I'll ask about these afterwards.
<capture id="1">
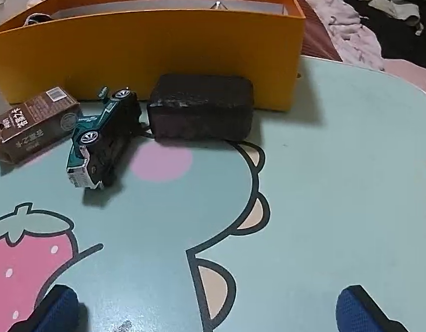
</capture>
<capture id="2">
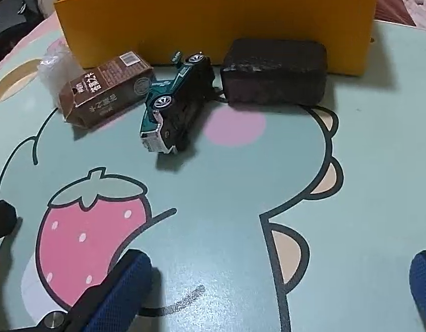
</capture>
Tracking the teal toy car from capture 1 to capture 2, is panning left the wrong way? yes
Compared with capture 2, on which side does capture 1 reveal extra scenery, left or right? right
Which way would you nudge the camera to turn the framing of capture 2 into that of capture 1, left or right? right
